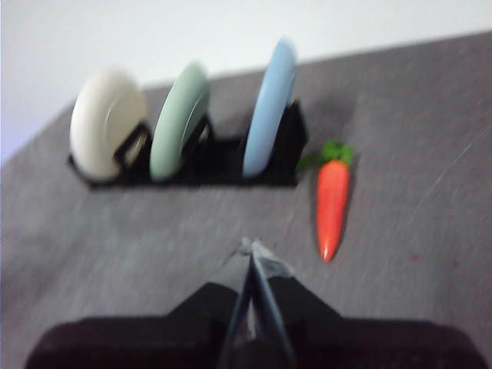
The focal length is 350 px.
the carrot at pixel (x=332, y=198) ahead of fingertips along the approach axis: 28 cm
L/R of the carrot at pixel (x=332, y=198) w.r.t. gripper: Right
